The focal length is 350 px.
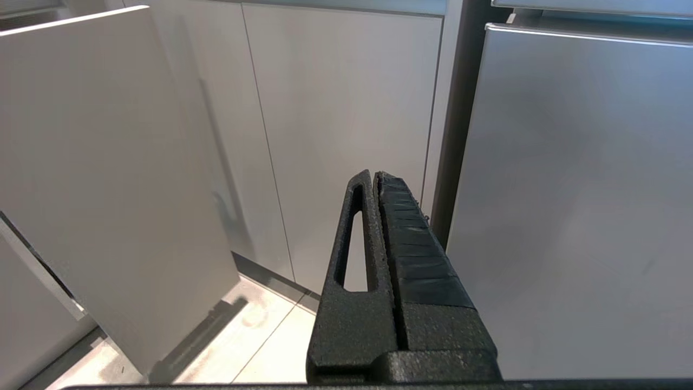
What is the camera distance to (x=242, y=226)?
899 mm

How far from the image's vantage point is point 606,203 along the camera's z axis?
1.097 feet

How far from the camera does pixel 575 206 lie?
0.35m

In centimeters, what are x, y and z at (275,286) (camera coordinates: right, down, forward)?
(-21.0, 26.2, 101.9)

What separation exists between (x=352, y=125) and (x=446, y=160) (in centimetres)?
14.8

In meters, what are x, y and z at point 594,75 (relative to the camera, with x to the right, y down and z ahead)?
(0.205, -0.100, 0.286)

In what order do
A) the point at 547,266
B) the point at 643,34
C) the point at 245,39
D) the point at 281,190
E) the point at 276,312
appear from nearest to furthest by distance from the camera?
the point at 643,34, the point at 547,266, the point at 245,39, the point at 281,190, the point at 276,312

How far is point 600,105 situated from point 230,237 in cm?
88.0

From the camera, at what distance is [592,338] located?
418mm

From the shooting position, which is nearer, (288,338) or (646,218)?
(646,218)

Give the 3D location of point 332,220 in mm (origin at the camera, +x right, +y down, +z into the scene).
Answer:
(-30, 47, 687)

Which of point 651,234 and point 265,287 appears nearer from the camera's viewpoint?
point 651,234

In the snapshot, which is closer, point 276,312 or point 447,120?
point 447,120

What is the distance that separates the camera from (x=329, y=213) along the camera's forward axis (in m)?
0.68

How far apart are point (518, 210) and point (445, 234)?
0.19m

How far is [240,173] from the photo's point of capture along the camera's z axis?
76.7 centimetres

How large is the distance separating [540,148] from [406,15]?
21.2cm

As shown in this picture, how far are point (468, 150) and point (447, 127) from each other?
3.44 inches

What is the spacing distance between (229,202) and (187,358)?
41.6 cm

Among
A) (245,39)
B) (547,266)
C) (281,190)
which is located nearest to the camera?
(547,266)

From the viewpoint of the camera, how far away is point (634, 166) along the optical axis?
305mm

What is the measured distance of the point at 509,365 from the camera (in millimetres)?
520

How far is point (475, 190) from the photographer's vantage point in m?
0.41
